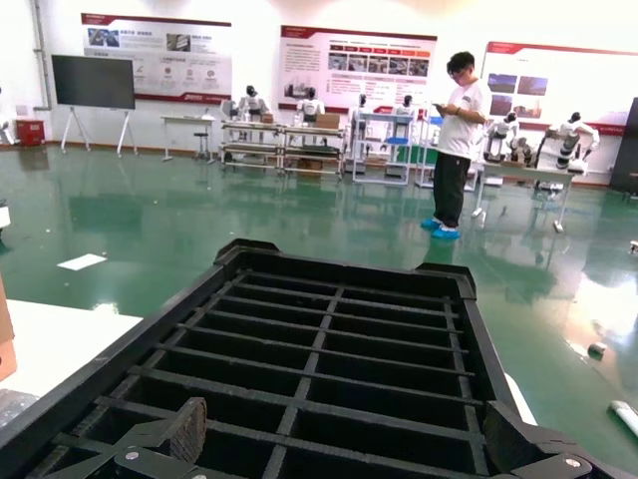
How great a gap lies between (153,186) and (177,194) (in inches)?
23.03

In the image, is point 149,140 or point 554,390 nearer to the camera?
point 554,390

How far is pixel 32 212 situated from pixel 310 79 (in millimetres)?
4809

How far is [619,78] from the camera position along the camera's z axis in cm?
627.6

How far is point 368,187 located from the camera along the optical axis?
6721 mm

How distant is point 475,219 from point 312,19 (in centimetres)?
441.3

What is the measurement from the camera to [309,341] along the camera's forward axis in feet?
1.386

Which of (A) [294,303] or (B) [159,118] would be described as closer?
(A) [294,303]

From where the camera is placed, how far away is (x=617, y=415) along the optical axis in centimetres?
159.7

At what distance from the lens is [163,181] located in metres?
5.714

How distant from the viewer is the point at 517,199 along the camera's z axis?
655.7cm

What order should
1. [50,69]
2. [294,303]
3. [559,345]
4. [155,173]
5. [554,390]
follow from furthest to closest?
[50,69] → [155,173] → [559,345] → [554,390] → [294,303]

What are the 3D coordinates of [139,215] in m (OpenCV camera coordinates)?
(-1.860, -0.276, 3.977)

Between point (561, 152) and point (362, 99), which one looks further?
point (362, 99)

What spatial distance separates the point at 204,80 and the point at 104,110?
6.686 feet

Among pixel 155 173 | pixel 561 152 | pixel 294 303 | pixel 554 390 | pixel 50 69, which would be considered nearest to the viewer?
pixel 294 303

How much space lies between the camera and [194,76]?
704.8 centimetres

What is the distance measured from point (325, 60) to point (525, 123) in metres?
3.587

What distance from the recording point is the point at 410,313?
0.470m

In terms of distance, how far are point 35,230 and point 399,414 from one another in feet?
12.649

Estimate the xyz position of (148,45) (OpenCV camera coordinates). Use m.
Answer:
(-3.110, -3.533, 6.952)

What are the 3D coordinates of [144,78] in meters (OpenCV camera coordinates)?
(-3.256, -3.010, 7.124)

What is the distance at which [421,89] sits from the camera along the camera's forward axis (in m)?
6.695
